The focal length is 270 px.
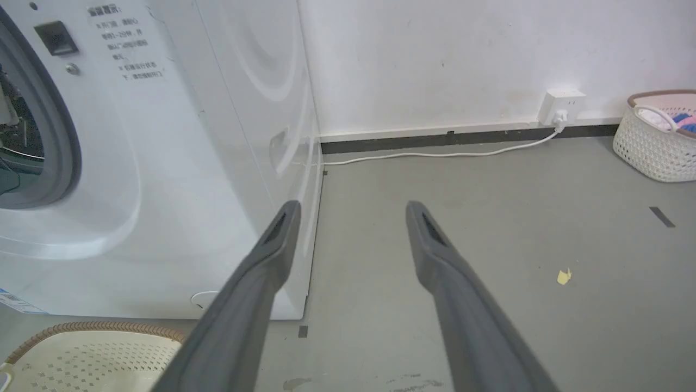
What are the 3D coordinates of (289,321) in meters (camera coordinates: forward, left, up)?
(0.498, 0.106, -0.240)

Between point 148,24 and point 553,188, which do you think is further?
point 553,188

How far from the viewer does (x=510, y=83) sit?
0.702 meters

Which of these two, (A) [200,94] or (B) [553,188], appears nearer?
(A) [200,94]

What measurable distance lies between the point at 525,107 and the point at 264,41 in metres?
0.740

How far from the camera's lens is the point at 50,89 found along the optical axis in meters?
0.212

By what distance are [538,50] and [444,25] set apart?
25.7cm

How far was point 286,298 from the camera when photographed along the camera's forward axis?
0.407 meters

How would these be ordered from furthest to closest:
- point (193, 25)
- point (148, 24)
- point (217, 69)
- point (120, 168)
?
1. point (120, 168)
2. point (217, 69)
3. point (193, 25)
4. point (148, 24)

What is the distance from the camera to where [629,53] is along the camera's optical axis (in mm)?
651

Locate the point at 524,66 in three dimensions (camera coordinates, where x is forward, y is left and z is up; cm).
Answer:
(67.5, -46.4, 33.0)

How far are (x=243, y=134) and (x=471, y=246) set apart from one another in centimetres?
52.0

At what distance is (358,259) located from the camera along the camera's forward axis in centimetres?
58.3

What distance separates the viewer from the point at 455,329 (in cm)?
6.7

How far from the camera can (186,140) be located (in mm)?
216

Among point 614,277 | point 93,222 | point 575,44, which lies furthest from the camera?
point 575,44

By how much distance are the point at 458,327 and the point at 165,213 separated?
0.305m

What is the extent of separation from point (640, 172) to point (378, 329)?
0.829 meters

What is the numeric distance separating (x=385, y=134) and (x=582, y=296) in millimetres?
590

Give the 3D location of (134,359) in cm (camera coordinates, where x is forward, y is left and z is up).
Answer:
(41.8, 34.6, -27.1)

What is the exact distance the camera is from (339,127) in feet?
2.640

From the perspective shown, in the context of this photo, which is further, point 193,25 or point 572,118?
point 572,118

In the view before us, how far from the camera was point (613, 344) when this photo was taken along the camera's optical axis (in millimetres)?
412
